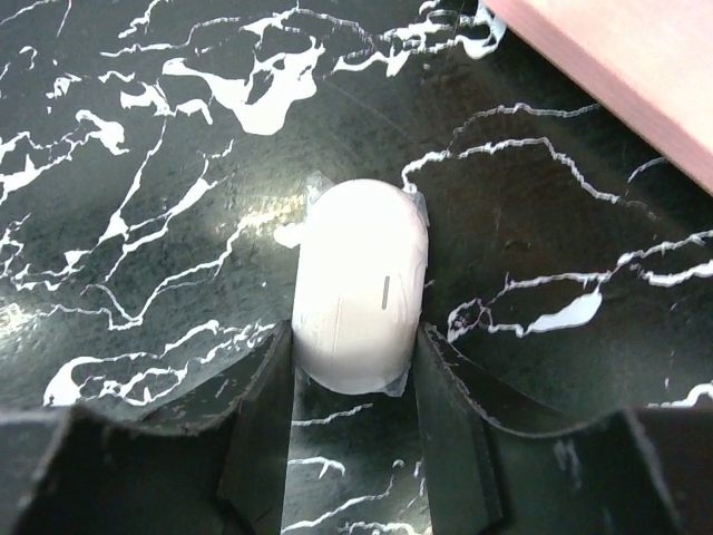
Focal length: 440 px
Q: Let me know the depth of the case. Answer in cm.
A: 13.1 centimeters
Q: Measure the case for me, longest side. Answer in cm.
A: 6.7 centimeters
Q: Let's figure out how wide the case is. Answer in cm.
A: 3.9 centimeters
